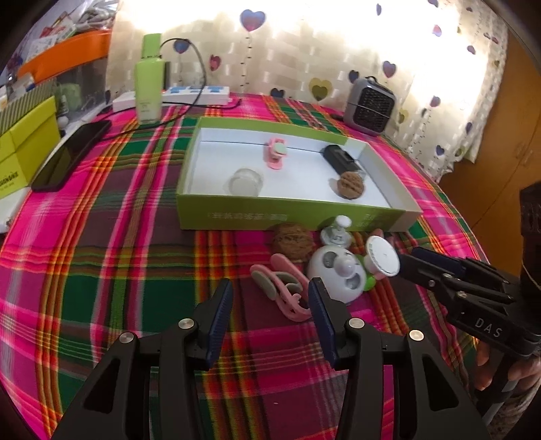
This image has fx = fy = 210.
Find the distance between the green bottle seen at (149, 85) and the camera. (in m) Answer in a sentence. The estimated depth of the green bottle seen at (149, 85) from the camera is 0.215 meters.
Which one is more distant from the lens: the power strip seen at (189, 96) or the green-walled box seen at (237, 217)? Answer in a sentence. Measured from the camera, the farther of the power strip seen at (189, 96) and the green-walled box seen at (237, 217) is the power strip.
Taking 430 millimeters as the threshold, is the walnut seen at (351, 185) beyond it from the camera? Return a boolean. false
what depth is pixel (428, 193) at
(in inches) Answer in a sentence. The z-distance from the camera to pixel (428, 193) is 12.1 inches.
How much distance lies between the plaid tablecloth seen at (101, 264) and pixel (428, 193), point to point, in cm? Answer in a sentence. The distance of the plaid tablecloth seen at (101, 264) from pixel (428, 193) is about 47.6 centimeters.
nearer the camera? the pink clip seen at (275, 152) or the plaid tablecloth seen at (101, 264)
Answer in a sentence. Between the pink clip seen at (275, 152) and the plaid tablecloth seen at (101, 264), the lens is nearest to the plaid tablecloth.
